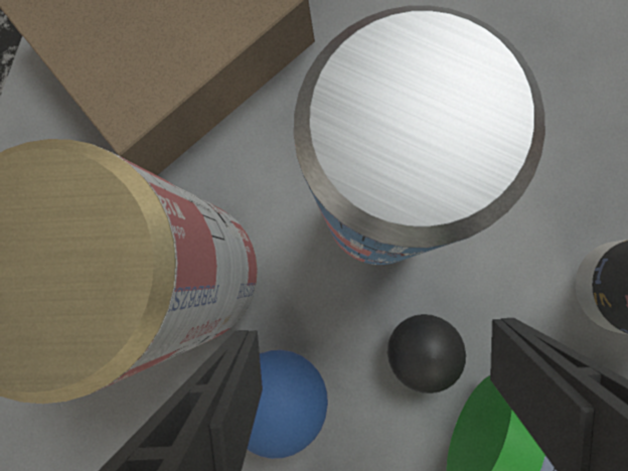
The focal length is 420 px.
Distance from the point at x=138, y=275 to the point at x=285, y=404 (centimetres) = 9 cm
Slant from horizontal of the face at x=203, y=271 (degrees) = 90 deg
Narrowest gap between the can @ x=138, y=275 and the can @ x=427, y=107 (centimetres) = 4 cm
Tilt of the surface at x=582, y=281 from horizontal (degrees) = 90 deg
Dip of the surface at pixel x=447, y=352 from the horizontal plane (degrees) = 24 deg
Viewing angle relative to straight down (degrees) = 8 deg
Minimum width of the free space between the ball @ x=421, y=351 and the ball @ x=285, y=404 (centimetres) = 3 cm
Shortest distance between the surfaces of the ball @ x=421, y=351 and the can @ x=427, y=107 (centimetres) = 3 cm
